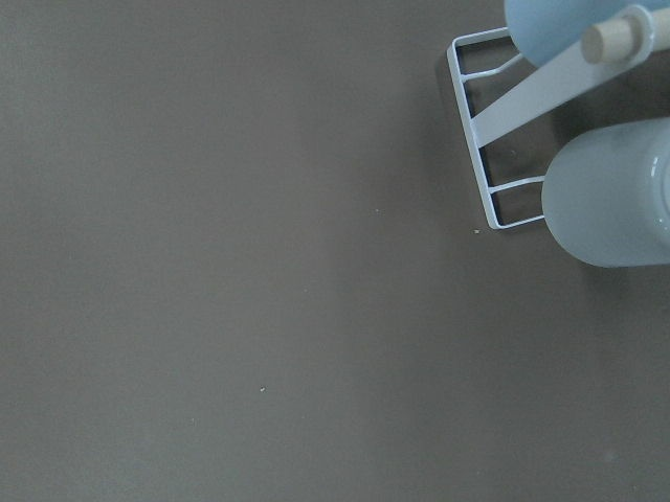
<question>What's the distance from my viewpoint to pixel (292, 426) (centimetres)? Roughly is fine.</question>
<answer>34</answer>
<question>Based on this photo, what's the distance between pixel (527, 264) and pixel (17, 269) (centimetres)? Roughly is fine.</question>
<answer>35</answer>
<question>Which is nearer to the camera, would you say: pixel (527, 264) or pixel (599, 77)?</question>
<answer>pixel (599, 77)</answer>
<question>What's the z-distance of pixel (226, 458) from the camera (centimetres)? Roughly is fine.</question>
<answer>33</answer>
